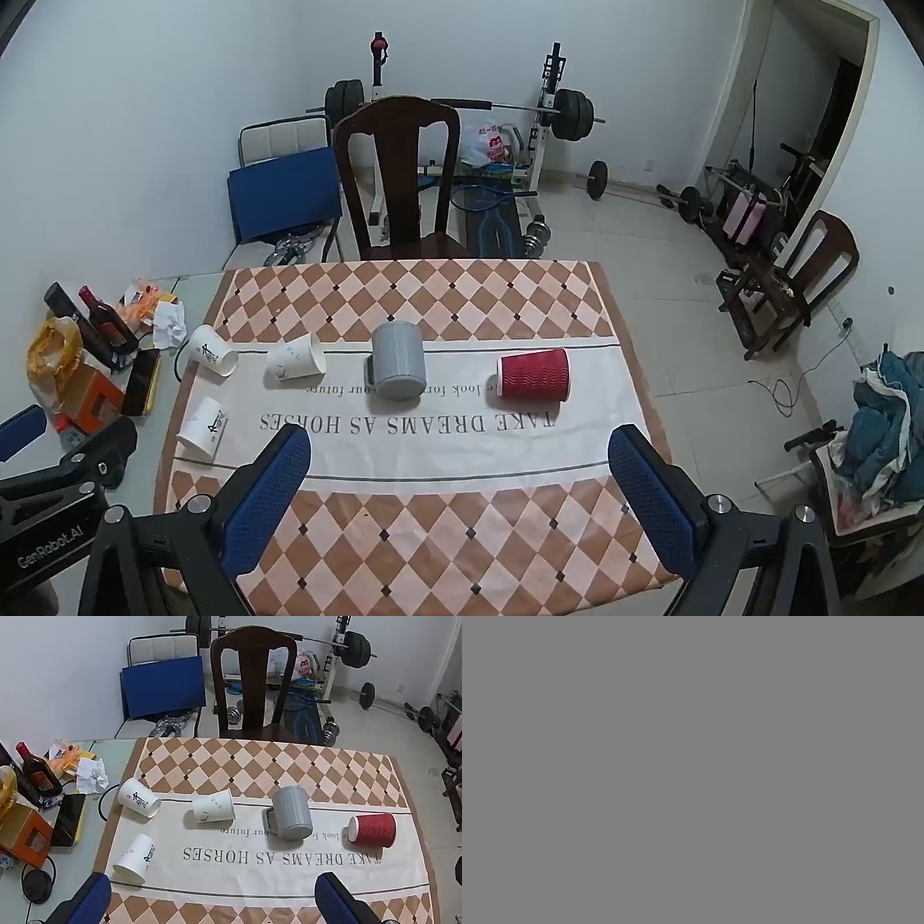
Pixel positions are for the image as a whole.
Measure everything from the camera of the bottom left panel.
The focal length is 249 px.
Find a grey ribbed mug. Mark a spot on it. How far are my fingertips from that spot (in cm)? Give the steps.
Where the fingertips would meet: pixel (209, 865), depth ≈ 13.1 cm
Grey ribbed mug: pixel (291, 819), depth ≈ 50.2 cm
Forward = object depth - fingertip depth = 50.2 - 13.1 = 37.1 cm
Right of the fingertips ≈ 16.8 cm
Down from the fingertips ≈ 0.4 cm
Distance = sqrt(forward^2 + right^2 + down^2) = sqrt(37.1^2 + 16.8^2 + 0.4^2) = 40.7 cm
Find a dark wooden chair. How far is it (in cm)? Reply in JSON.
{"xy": [251, 685], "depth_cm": 109.0}
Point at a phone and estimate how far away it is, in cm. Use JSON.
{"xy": [69, 819], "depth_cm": 56.8}
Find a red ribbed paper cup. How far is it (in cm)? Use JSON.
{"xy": [372, 829], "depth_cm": 48.7}
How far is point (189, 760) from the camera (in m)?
0.700
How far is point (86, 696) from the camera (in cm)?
89.1
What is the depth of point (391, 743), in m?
1.830
